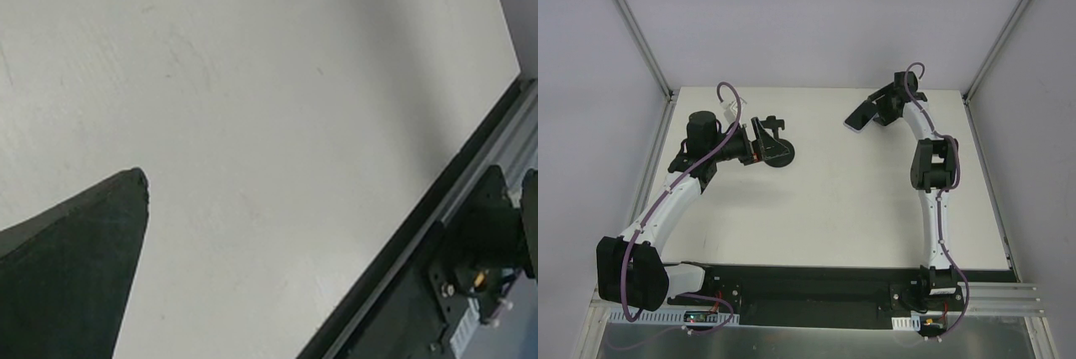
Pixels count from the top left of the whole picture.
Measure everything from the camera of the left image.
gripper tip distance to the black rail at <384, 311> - 16.6 inches
